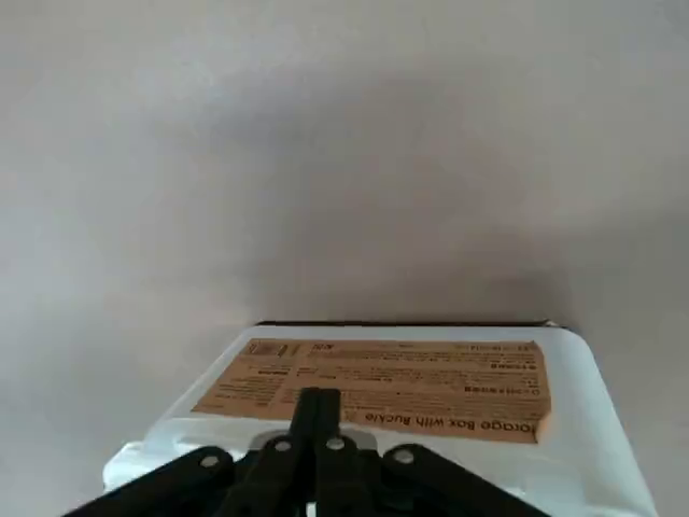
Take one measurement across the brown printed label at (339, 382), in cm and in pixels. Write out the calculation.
Real span ≈ 15.1 cm
Opposite edges: (219, 376), (548, 393)
Span in the image = sqrt((548 - 219)^2 + (393 - 376)^2) = 329 px
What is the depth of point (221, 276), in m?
0.258
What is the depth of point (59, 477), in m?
0.465
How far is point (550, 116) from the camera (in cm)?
16.7
